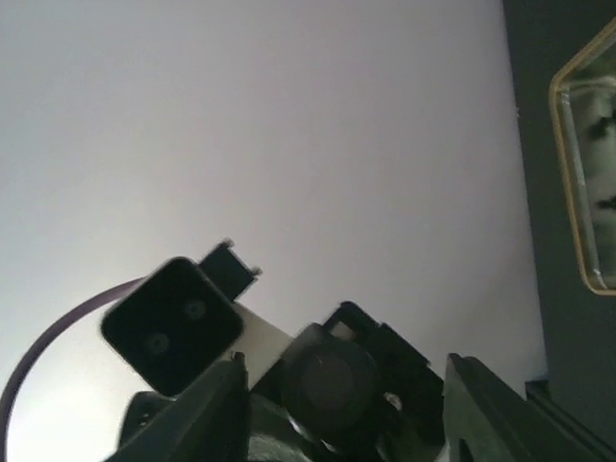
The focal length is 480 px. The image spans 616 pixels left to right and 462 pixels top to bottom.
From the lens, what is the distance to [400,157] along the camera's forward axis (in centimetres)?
70.1

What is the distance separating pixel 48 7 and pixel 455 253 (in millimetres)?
715

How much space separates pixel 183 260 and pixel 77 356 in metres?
0.617

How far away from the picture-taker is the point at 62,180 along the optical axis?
0.724m

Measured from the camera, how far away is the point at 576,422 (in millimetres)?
544

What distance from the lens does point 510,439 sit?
0.213 feet

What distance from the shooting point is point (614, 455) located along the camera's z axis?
1.525 feet

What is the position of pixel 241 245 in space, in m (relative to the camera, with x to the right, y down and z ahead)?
(-0.097, 0.020, 0.713)

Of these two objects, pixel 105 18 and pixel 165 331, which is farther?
pixel 105 18

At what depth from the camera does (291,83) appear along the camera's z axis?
2.326 feet

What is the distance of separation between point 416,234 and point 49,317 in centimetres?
55.5

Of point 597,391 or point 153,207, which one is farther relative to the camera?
point 153,207

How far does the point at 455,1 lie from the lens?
69.6 cm

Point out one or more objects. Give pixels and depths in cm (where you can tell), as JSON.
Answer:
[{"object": "gold-rimmed tin", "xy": [571, 166], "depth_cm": 39.0}, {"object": "dark disc", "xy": [333, 380]}]

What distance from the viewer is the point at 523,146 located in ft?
1.973

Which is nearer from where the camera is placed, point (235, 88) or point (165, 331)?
point (165, 331)

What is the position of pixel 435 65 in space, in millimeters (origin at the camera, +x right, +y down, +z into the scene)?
(191, -248, 698)

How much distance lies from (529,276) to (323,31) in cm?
47.8
